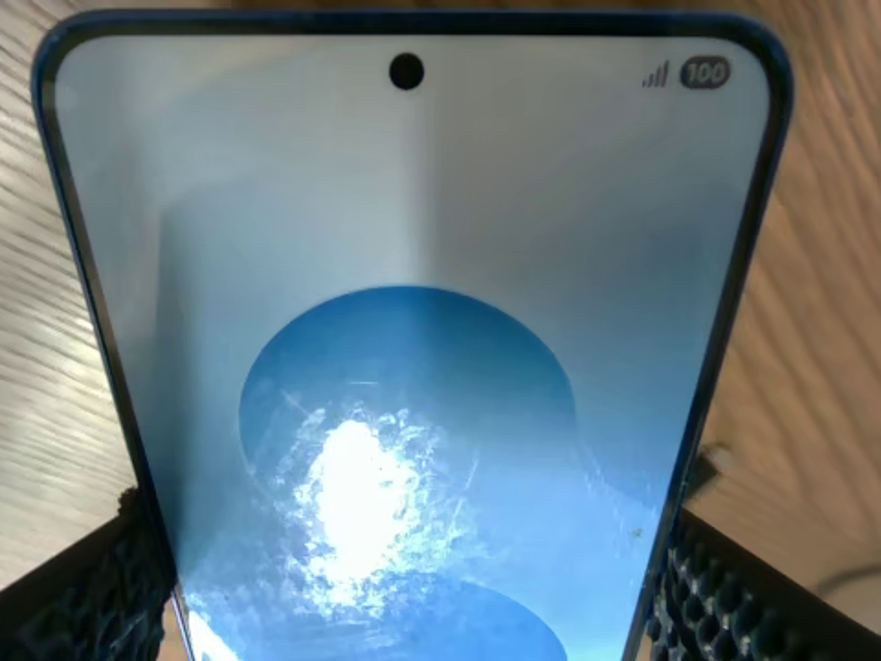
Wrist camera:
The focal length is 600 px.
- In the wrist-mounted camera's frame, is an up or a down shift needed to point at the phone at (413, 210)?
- up
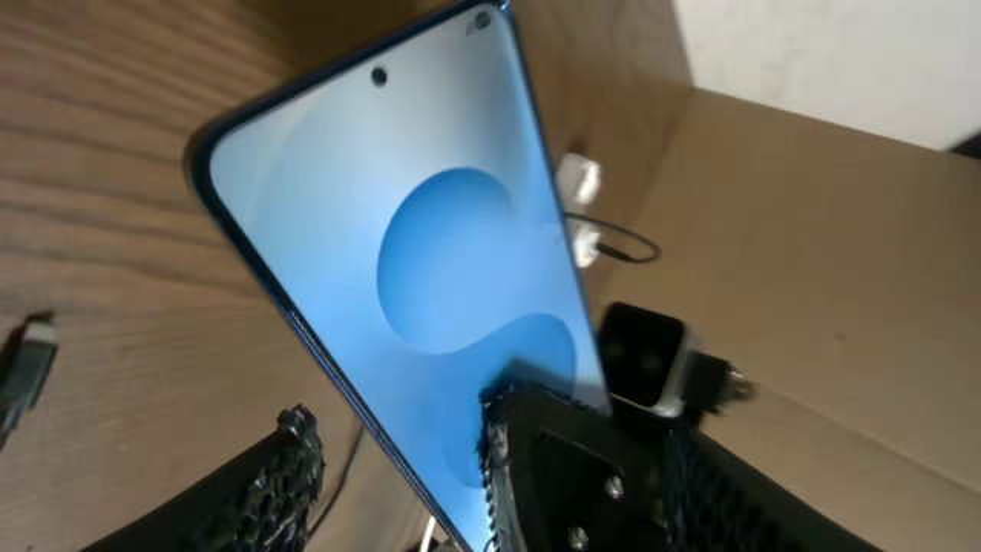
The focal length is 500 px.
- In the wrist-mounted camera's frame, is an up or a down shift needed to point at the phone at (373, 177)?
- up
